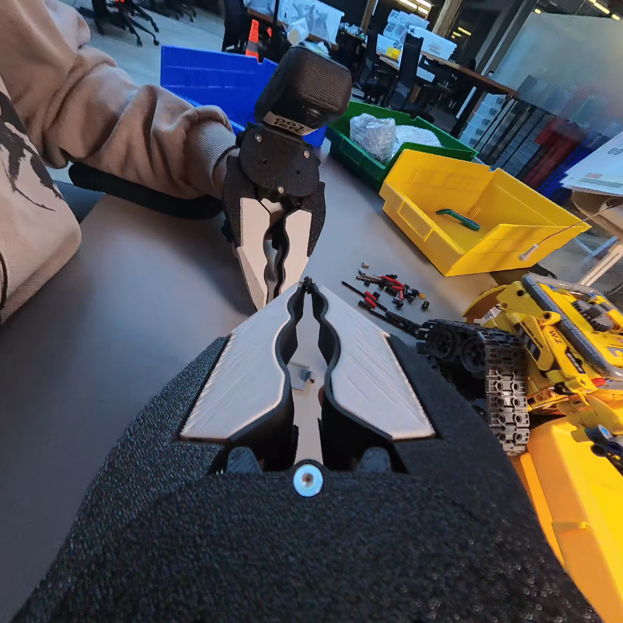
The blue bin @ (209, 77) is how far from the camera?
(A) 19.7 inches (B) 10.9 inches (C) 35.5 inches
A
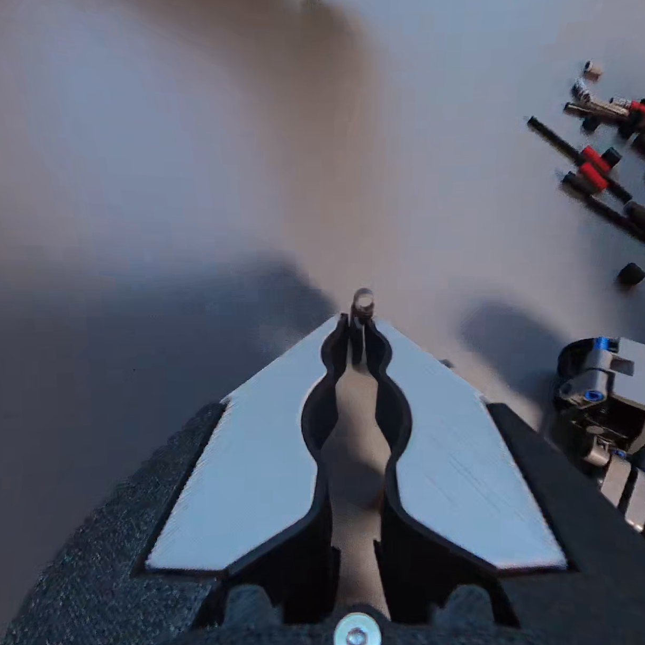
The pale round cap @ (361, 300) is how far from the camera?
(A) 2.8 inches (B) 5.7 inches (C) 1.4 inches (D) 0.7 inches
B
